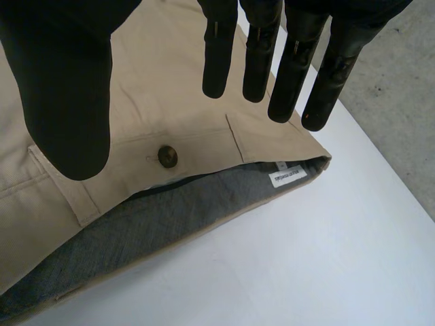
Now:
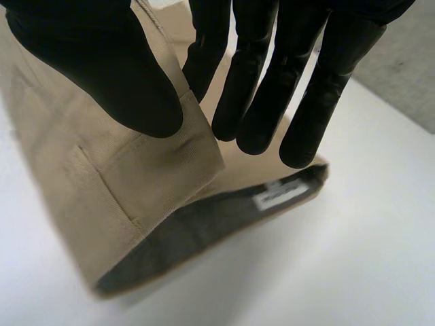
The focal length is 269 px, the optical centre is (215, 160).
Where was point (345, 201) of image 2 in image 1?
[308, 227]
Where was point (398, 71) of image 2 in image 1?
[375, 96]
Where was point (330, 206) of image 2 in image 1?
[293, 231]
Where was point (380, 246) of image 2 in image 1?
[332, 279]
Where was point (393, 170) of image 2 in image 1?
[354, 196]
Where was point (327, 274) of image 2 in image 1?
[278, 309]
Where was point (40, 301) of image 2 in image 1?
out of view
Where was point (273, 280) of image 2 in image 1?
[224, 315]
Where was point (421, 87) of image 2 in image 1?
[391, 116]
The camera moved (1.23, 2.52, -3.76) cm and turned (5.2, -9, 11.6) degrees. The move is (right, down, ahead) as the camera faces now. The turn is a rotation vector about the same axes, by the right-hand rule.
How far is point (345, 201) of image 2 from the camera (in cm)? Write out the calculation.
Same point in image 1: (308, 227)
Lens distortion: small
With the camera's turn undone = (308, 227) rotated by (-5.2, 9, -11.6) degrees = (377, 233)
Disparity in x = 377 - 345 = 32 px
Pixels from centre = 377 - 215 = 162 px
Depth = (focal length * move right - pixels from centre * move ahead) / disparity = (269 * 1.23 - 162 * (-3.76)) / 32 = (330.87 - (-609.12)) / 32 = 939.99 / 32 = 29.4 cm
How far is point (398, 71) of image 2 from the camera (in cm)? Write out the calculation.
Same point in image 1: (375, 96)
Lens distortion: small
With the camera's turn undone = (375, 96) rotated by (-5.2, 9, -11.6) degrees = (417, 78)
Disparity in x = 417 - 398 = 19 px
Pixels from centre = 417 - 215 = 202 px
Depth = (focal length * move right - pixels from centre * move ahead) / disparity = (269 * 1.23 - 202 * (-3.76)) / 19 = (330.87 - (-759.52)) / 19 = 1090.39 / 19 = 57.4 cm
